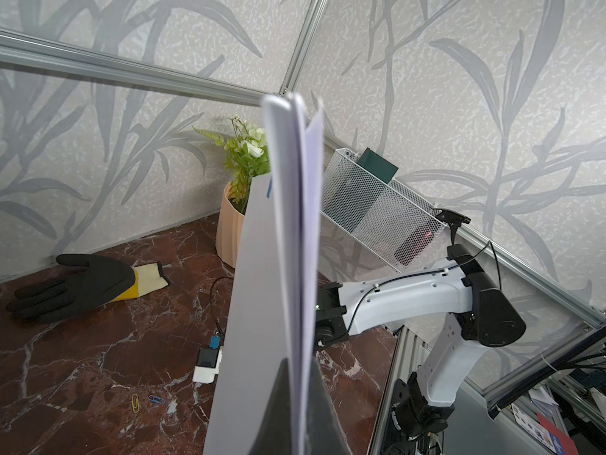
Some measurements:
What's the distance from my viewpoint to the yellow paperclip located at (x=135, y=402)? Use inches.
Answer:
17 inches
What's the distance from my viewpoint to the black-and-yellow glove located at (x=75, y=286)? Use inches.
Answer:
19 inches
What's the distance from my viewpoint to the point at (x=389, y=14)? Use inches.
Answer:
27 inches
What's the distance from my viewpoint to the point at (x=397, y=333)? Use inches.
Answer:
35 inches
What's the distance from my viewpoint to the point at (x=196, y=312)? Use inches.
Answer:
23 inches
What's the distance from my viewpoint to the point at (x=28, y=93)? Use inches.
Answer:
15 inches
